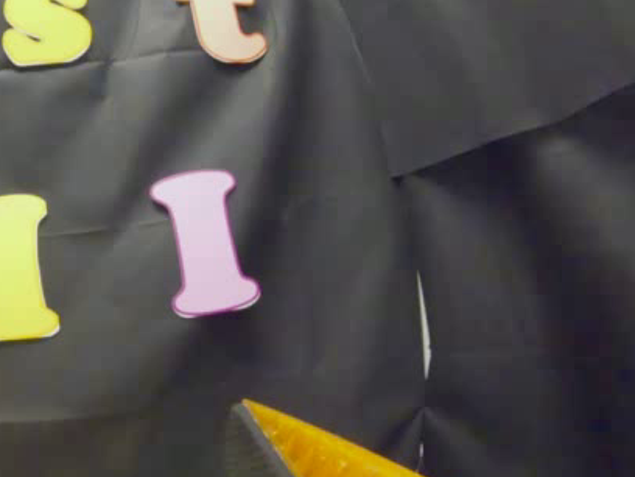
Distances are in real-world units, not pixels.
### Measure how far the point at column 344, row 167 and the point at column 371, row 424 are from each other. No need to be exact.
about 66 centimetres

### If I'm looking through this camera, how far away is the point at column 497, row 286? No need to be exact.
about 95 centimetres

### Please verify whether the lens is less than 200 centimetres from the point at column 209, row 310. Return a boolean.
true

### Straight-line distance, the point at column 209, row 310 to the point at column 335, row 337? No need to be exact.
about 29 centimetres

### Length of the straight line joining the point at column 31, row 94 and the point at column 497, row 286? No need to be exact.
about 106 centimetres

